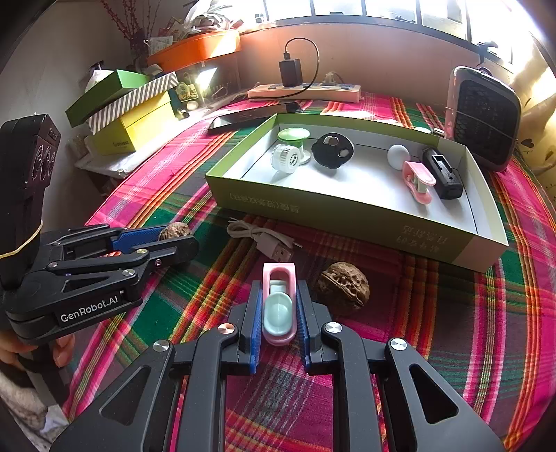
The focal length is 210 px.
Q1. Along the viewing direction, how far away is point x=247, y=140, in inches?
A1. About 8 in

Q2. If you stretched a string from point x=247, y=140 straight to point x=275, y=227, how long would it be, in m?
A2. About 0.10 m

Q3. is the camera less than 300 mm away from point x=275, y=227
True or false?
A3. True

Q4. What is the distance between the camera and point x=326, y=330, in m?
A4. About 0.08 m

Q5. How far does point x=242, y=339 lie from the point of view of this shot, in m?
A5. About 0.07 m

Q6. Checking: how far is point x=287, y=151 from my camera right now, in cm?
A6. About 19 cm

